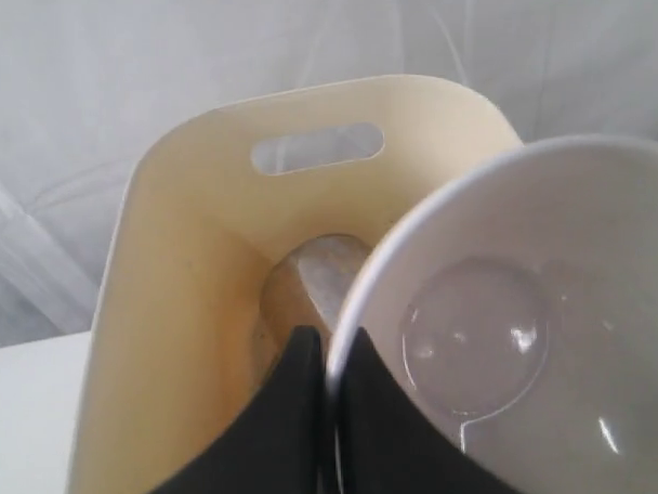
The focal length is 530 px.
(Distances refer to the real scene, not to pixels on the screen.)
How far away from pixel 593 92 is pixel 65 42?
33.9 centimetres

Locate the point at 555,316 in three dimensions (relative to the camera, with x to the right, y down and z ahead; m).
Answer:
(0.065, 0.020, 0.155)

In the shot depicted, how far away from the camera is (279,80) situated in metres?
0.332

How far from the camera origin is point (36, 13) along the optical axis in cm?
28.5

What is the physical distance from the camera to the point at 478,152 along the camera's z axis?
0.842 feet

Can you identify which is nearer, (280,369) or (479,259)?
(280,369)

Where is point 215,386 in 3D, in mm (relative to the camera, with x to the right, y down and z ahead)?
(-59, 73, 283)

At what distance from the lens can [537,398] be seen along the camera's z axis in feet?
0.514

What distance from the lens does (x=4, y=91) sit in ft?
1.039

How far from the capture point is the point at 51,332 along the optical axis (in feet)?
1.625

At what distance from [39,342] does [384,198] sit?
10.46 inches

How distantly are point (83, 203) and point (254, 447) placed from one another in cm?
36.2

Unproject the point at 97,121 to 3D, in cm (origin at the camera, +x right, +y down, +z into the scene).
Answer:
(-14.8, -8.0, 34.0)

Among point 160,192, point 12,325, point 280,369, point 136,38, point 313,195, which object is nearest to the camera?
point 280,369

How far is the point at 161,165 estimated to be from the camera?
271 millimetres

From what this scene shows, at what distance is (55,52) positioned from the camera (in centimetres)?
30.2

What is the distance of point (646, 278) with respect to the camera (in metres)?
0.140

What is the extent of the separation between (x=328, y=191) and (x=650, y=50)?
0.754 ft

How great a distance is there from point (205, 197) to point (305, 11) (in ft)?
0.398

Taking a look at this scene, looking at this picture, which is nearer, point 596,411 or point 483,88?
point 596,411

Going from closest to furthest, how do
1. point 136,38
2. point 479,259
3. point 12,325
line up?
point 479,259 → point 136,38 → point 12,325

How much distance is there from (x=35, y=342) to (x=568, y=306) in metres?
0.366

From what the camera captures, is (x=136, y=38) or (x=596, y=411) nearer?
(x=596, y=411)
